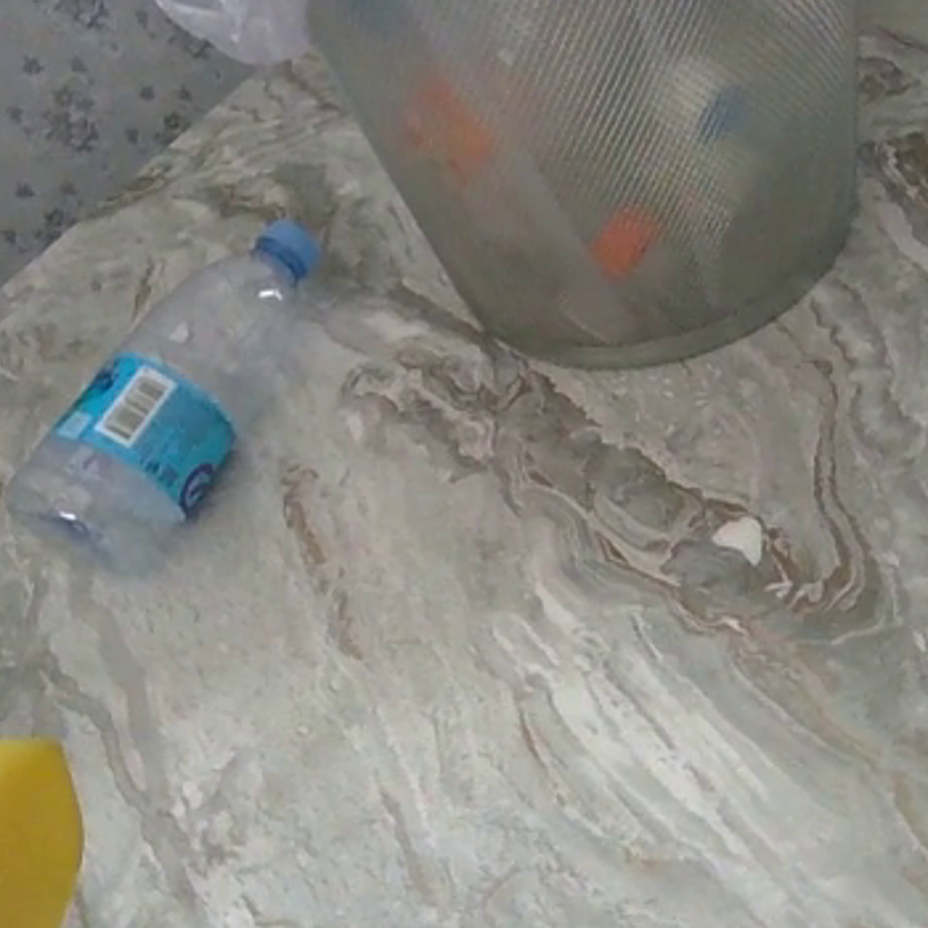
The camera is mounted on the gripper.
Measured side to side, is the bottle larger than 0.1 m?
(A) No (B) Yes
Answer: (A) No
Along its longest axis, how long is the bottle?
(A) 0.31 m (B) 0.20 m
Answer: (B) 0.20 m
